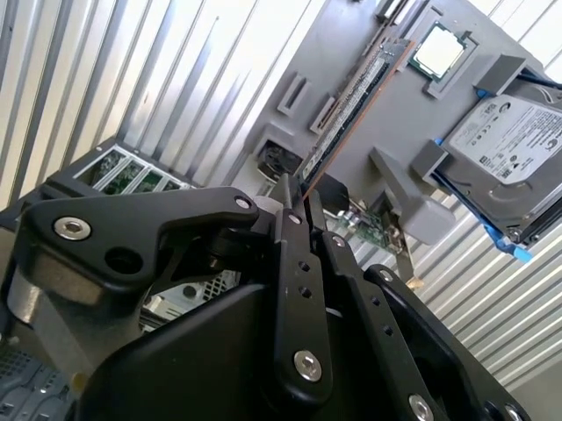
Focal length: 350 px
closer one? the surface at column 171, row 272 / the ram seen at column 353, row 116 The surface at column 171, row 272.
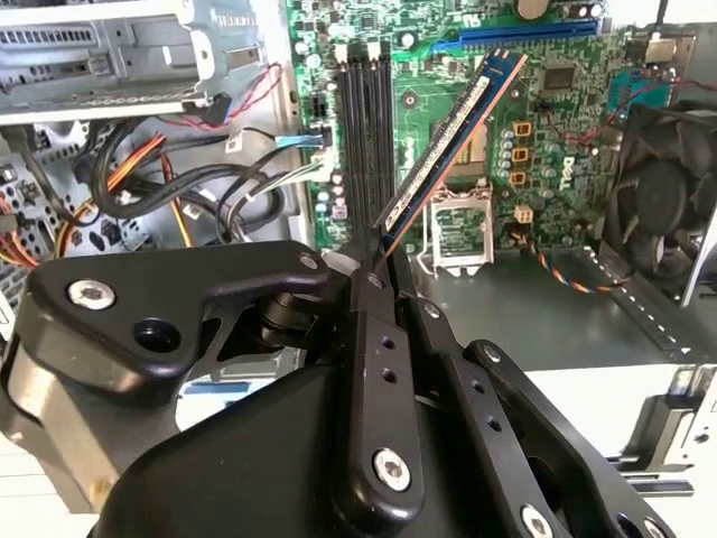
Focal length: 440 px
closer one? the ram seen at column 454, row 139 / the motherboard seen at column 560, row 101 The ram.
